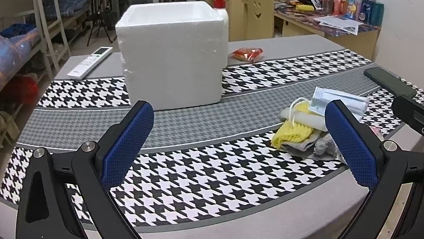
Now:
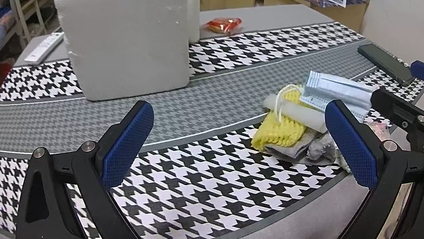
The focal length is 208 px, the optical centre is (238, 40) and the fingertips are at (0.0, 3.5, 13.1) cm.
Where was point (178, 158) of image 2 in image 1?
[214, 153]
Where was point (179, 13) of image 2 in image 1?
[217, 44]
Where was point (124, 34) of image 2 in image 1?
[173, 59]
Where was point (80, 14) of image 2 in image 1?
[138, 41]
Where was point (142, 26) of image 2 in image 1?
[188, 54]
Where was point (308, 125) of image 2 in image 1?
[314, 127]
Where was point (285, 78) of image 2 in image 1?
[299, 96]
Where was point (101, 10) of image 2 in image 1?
[156, 39]
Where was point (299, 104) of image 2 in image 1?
[308, 113]
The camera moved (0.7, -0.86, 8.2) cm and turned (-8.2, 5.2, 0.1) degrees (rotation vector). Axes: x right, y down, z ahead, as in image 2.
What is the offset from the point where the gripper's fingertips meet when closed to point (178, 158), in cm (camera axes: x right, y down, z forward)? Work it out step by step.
Same point in image 1: (214, 153)
Lens distortion: noticeable, but triangulation still works here
Corrected for the turn = (214, 153) rotated by (8.2, -5.2, -0.1) degrees = (197, 118)
Shift in y = 118 - 158 = -40 px
Pixels from centre = 118 - 40 = 78 px
Depth = (focal length · move down - pixels from centre · move ahead) / shift = (208 · (-0.86) - 78 · 8.2) / (-40) = (-178.88 - 639.6) / (-40) = -818.48 / (-40) = 20.5 cm
Right of the camera ≈ -6.9 cm
Down from the camera ≈ 13.5 cm
Offset = (right, down, depth) - fingertips = (-6.9, 13.5, 20.5) - (0.0, 3.5, 13.1) = (-6.9, 10.0, 7.4) cm
Between the fingers? no
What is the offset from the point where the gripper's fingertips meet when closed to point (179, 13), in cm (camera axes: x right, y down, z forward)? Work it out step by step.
Same point in image 1: (217, 44)
Lens distortion: too large to triangulate
Depth ≈ 24.2 cm
Right of the camera ≈ -7.2 cm
Down from the camera ≈ -3.3 cm
Offset = (right, down, depth) - fingertips = (-7.2, -3.3, 24.2) - (0.0, 3.5, 13.1) = (-7.2, -6.8, 11.1) cm
Between the fingers? no
